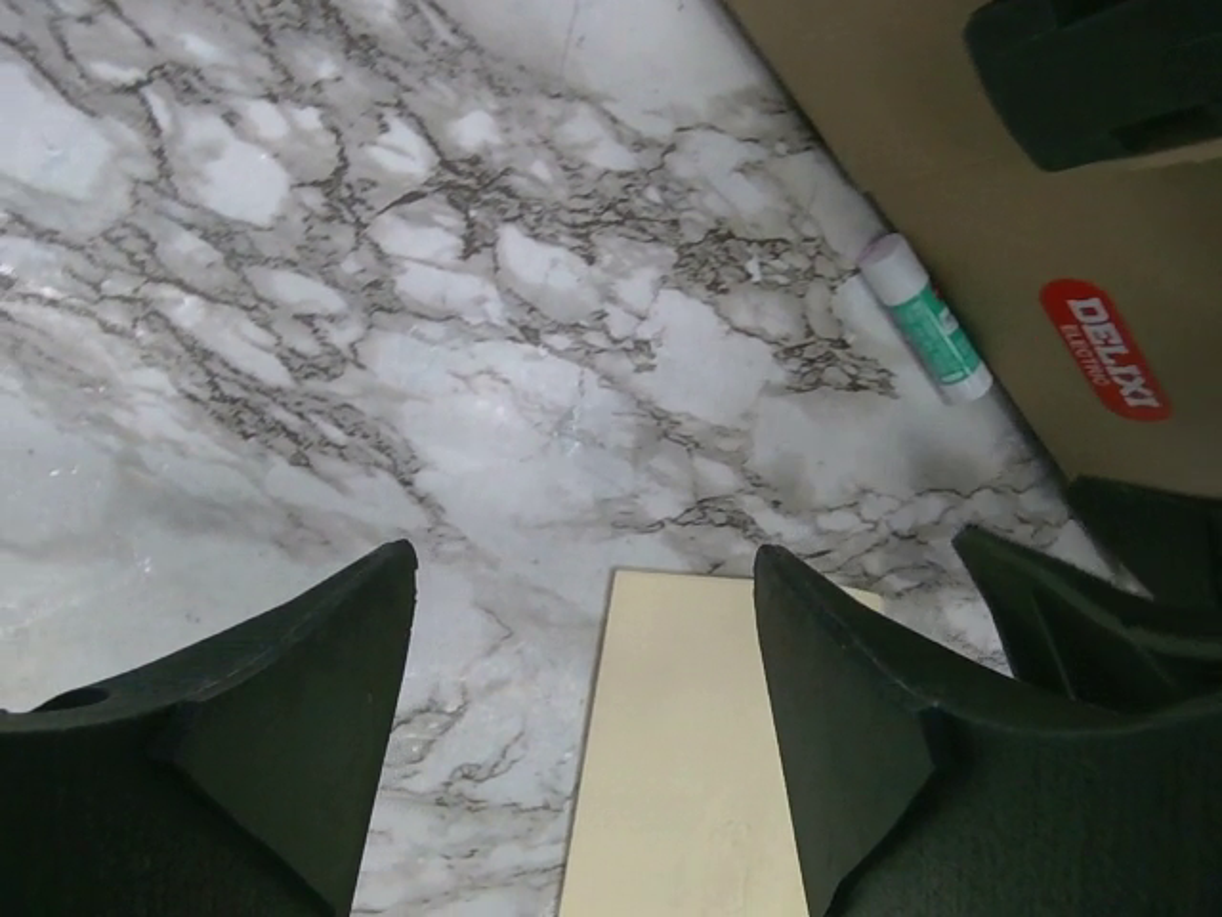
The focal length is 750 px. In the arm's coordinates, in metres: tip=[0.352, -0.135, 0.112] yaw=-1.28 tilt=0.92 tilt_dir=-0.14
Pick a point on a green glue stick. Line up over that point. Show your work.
Green glue stick: at (892, 272)
Where the gripper would land: (445, 509)
Error right in the image ~ 0.175 m
Error up in the image ~ 0.085 m
Image right, in the arm's axes = (cos(yaw), sin(yaw)) = (cos(-1.28), sin(-1.28)) = (0.287, -0.958)
Image up, in the arm's axes = (-sin(yaw), cos(yaw)) = (0.958, 0.287)
Move = error right * image right + error up * image up = 0.175 * (0.287, -0.958) + 0.085 * (0.958, 0.287) = (0.132, -0.143) m
Goal = tip + move = (0.352, -0.135) + (0.132, -0.143) = (0.484, -0.278) m
Length of the move = sqrt(0.132**2 + (-0.143)**2) = 0.195 m
Lined up to begin with (within 0.02 m)? 0.195 >= 0.02, so no
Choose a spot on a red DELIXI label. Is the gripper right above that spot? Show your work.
Red DELIXI label: at (1083, 314)
Where the gripper would land: (445, 509)
Error right in the image ~ 0.218 m
Error up in the image ~ 0.066 m
Image right, in the arm's axes = (cos(yaw), sin(yaw)) = (cos(-1.28), sin(-1.28)) = (0.287, -0.958)
Image up, in the arm's axes = (-sin(yaw), cos(yaw)) = (0.958, 0.287)
Move = error right * image right + error up * image up = 0.218 * (0.287, -0.958) + 0.066 * (0.958, 0.287) = (0.126, -0.190) m
Goal = tip + move = (0.352, -0.135) + (0.126, -0.190) = (0.478, -0.325) m
Length of the move = sqrt(0.126**2 + (-0.190)**2) = 0.228 m
Lined up (within 0.02 m)? 0.228 >= 0.02, so no
